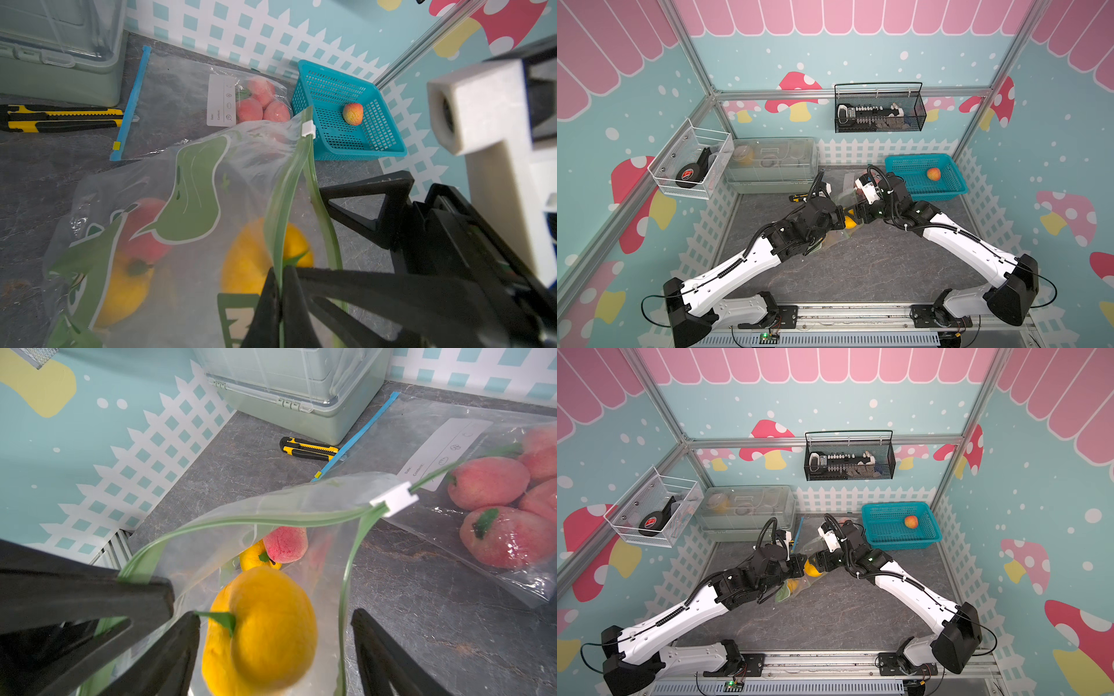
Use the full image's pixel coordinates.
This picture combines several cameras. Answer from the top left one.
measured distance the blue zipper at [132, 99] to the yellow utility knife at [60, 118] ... 102 millimeters
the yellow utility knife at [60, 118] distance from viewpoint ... 291 millimeters
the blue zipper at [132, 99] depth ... 359 millimeters
